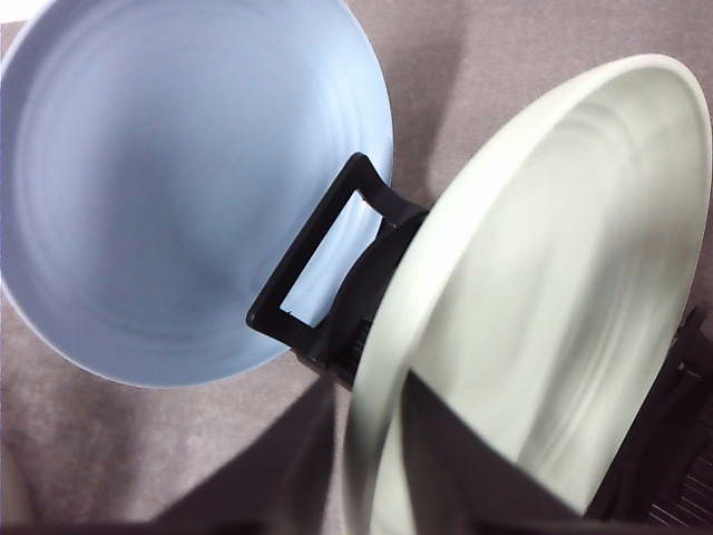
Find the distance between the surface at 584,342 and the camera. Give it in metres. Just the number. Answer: 0.222
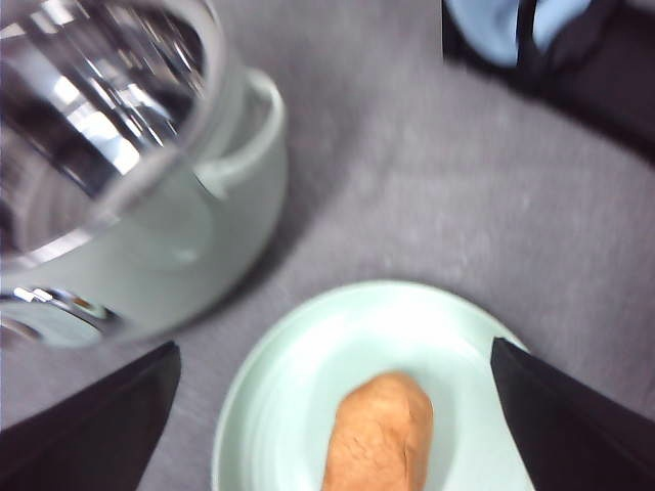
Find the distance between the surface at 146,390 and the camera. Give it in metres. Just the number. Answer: 0.104
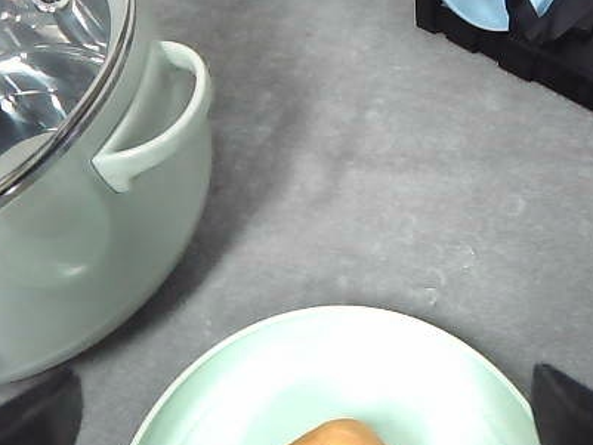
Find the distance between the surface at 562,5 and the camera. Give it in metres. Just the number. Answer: 0.416
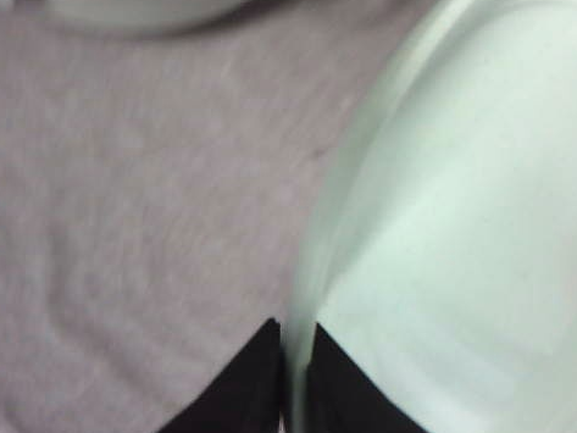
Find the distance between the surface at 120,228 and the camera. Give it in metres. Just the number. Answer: 0.321
